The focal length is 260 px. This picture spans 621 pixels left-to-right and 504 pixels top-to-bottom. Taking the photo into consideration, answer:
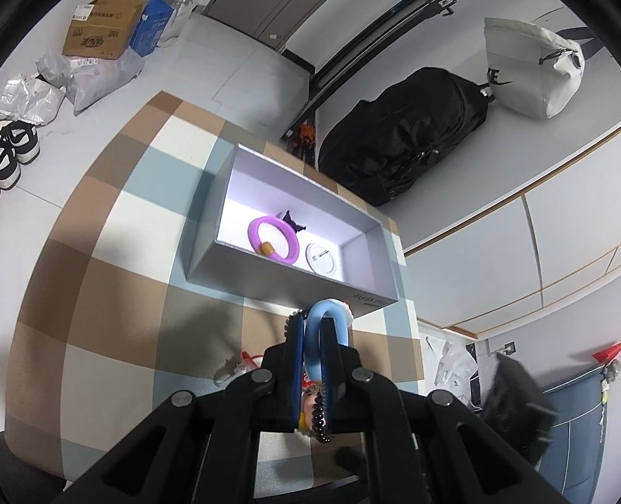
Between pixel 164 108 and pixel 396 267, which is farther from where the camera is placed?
pixel 396 267

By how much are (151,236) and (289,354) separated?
150 mm

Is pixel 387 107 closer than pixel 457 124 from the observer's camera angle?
No

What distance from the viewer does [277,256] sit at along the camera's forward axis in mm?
228

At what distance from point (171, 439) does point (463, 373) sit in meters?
1.674

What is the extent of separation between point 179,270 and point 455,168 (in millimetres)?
575

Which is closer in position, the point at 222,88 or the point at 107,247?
the point at 107,247

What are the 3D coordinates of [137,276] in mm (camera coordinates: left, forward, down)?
(121, 151, 16)

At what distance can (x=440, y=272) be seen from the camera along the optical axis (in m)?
0.656

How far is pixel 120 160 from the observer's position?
0.171 metres

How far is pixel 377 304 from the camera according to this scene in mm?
237

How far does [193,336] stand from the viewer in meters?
0.161

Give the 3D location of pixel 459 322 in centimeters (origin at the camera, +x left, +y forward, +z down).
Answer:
(-74.1, 108.9, 34.2)

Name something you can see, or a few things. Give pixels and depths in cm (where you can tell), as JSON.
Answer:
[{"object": "purple bracelet", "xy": [273, 239]}, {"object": "black backpack", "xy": [406, 133], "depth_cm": 46.9}, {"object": "light blue bracelet", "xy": [327, 312]}, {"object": "open grey box", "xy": [268, 287], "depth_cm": 19.1}]

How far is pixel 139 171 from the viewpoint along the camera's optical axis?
182mm

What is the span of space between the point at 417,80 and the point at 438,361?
1362 mm

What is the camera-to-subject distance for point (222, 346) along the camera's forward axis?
6.75 inches

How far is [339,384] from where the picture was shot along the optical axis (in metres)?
0.074
